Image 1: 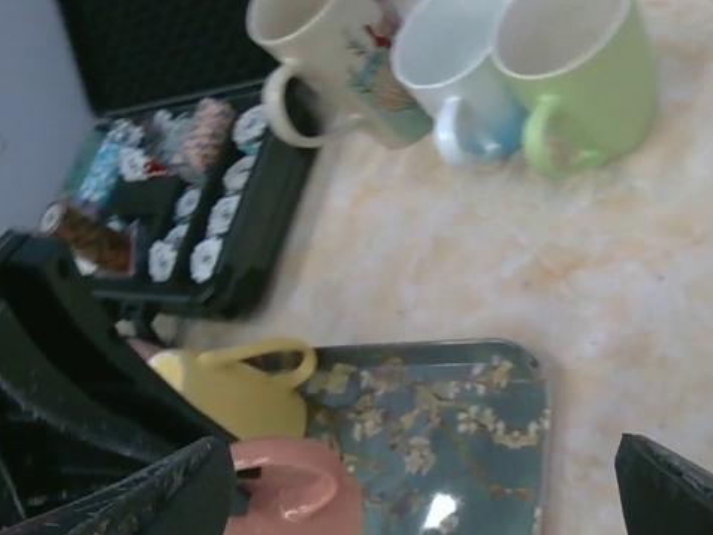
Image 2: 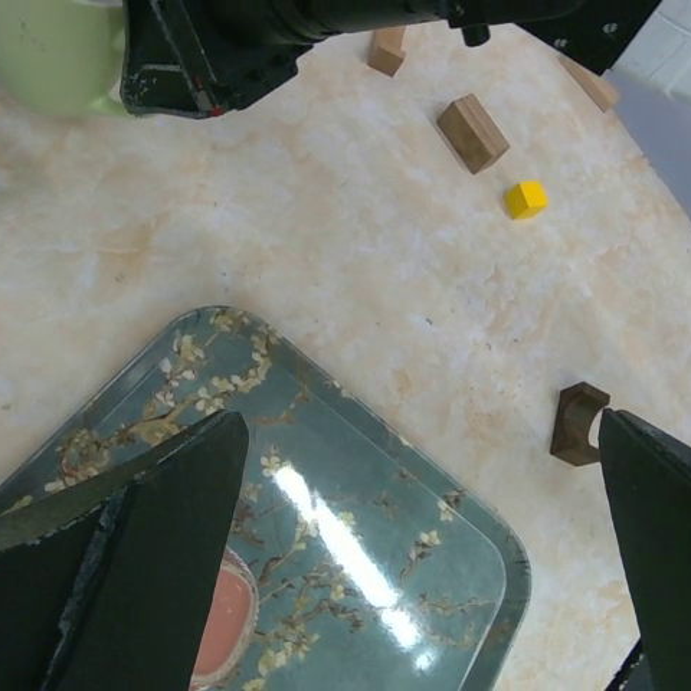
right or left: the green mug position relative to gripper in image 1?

Right

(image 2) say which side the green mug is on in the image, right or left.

Left

